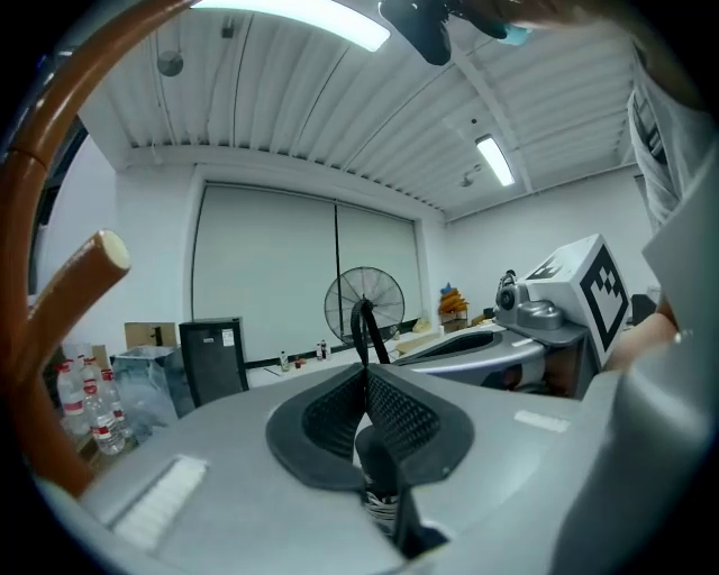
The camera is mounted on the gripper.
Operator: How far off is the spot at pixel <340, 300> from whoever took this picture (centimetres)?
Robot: 162.7 cm
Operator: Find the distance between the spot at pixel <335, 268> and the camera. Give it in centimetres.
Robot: 214.8 cm
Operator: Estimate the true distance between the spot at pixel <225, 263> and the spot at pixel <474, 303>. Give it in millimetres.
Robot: 3952 mm
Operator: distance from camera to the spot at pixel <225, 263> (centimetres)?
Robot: 144.8 cm
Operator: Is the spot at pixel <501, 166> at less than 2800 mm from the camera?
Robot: yep
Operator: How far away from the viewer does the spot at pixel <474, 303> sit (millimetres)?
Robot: 2982 mm
